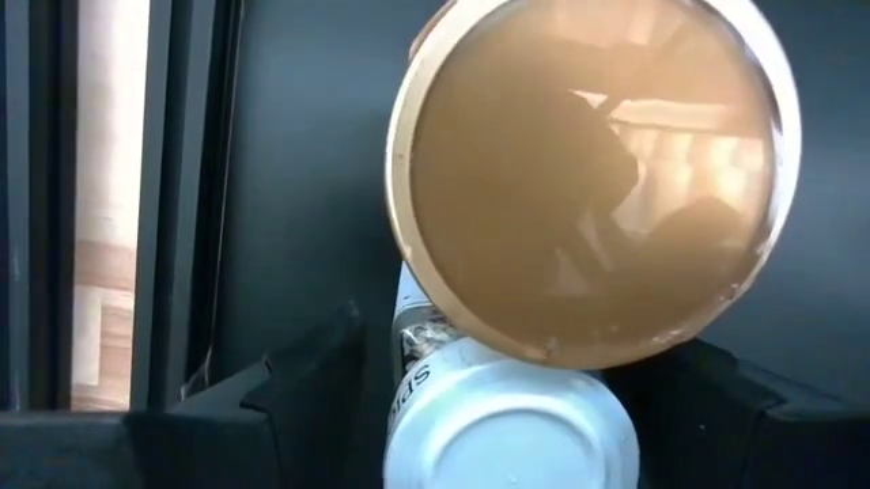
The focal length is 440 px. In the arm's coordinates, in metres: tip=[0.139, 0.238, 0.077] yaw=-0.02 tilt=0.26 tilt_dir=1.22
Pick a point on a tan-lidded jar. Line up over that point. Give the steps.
Tan-lidded jar: at (585, 177)
Spot straight below the gripper: (480, 325)
Offset right in the picture ≈ 0.008 m
Offset up in the picture ≈ 0.034 m
Picture right, in the arm's axes = (cos(yaw), sin(yaw)) = (cos(-0.02), sin(-0.02)) = (1.000, -0.020)
Picture up, in the arm's axes = (-sin(yaw), cos(yaw)) = (0.020, 1.000)
Move = offset right * picture right + offset up * picture up = 0.008 * (1.000, -0.020) + 0.034 * (0.020, 1.000) = (0.009, 0.034) m
Goal = tip + move = (0.139, 0.238) + (0.009, 0.034) = (0.148, 0.272) m
Distance to move = sqrt(0.009^2 + 0.034^2) = 0.035 m
Already lined up (within 0.02 m)? 0.035 >= 0.02, so no
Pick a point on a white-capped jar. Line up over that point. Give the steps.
White-capped jar: at (510, 428)
Spot straight below the gripper: (480, 325)
Offset right in the picture ≈ -0.001 m
Offset up in the picture ≈ -0.007 m
Picture right, in the arm's axes = (cos(yaw), sin(yaw)) = (cos(-0.02), sin(-0.02)) = (1.000, -0.020)
Picture up, in the arm's axes = (-sin(yaw), cos(yaw)) = (0.020, 1.000)
Move = offset right * picture right + offset up * picture up = -0.001 * (1.000, -0.020) + (-0.007) * (0.020, 1.000) = (-0.001, -0.007) m
Goal = tip + move = (0.139, 0.238) + (-0.001, -0.007) = (0.138, 0.231) m
Distance to move = sqrt((-0.001)^2 + (-0.007)^2) = 0.007 m
Already lined up (within 0.02 m)? 0.007 < 0.02, so yes
